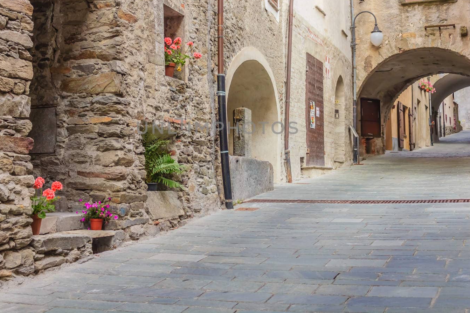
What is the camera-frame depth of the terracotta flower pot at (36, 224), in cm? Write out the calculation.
Opposite edges: (36, 214), (35, 235)
Actual size parallel to the image plane ≈ 15.6 cm
Size in pixels = √((36 - 35)² + (235 - 214)²) = 21 px
Focal length ≈ 550 px
Depth = focal length · actual size / size in pixels = 550 · 15.6 / 21 = 408.6 cm
